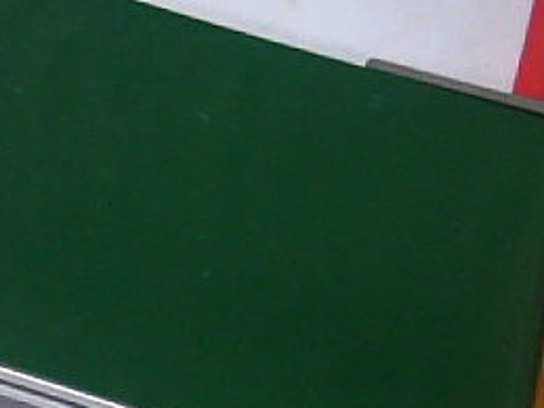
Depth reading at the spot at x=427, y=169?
35.2 centimeters.
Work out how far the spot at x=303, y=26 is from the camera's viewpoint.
47.4 centimeters.
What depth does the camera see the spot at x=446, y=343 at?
31.7 centimeters.
